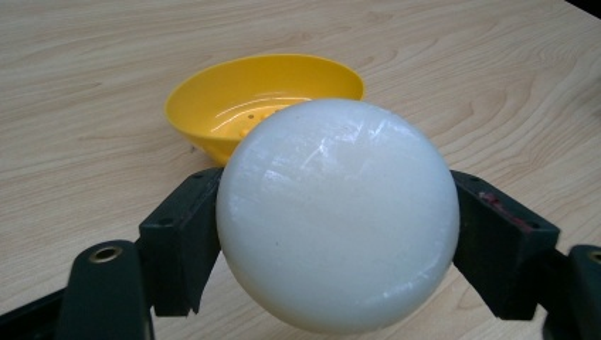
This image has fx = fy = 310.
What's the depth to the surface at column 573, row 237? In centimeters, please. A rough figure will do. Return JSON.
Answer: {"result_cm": 22}
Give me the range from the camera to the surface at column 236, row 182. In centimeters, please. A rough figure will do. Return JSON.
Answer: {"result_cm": 8}
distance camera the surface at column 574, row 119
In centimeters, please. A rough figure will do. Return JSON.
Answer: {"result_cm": 30}
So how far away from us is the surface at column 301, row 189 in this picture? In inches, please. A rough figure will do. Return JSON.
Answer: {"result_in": 3}
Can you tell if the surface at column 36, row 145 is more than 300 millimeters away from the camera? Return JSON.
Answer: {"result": false}
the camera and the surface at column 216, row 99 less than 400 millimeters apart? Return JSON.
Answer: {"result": true}
